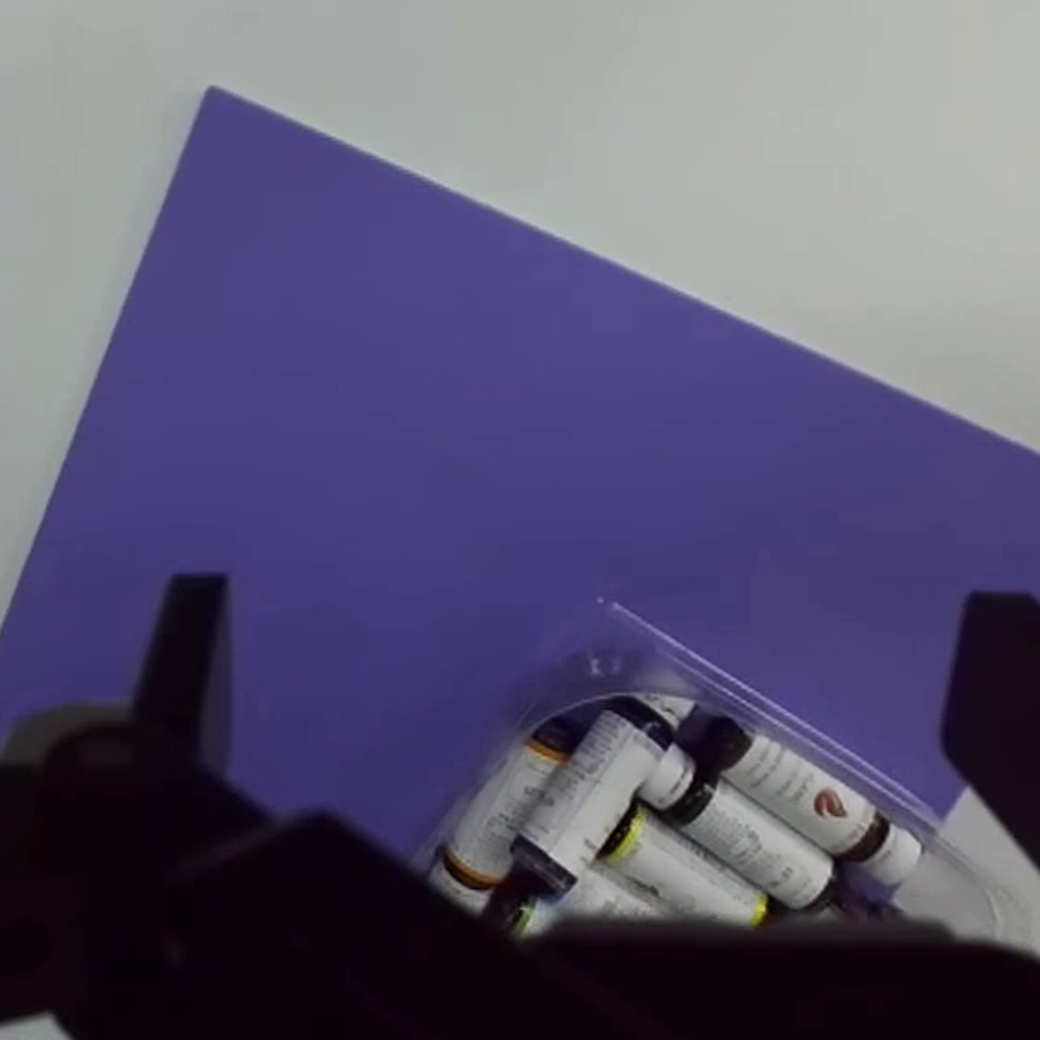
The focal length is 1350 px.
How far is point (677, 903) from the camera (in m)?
0.458
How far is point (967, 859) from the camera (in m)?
0.471
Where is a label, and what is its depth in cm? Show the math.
Position in the image: (774, 776)
Edge pixels: (744, 754), (861, 837)
Span in the image = √((861 − 744)² + (837 − 754)²) = 143 px
Physical span ≈ 4.9 cm
Depth = focal length × physical span / span in the image = 1350 × 4.9 / 143 = 46.3 cm
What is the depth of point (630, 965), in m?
0.092
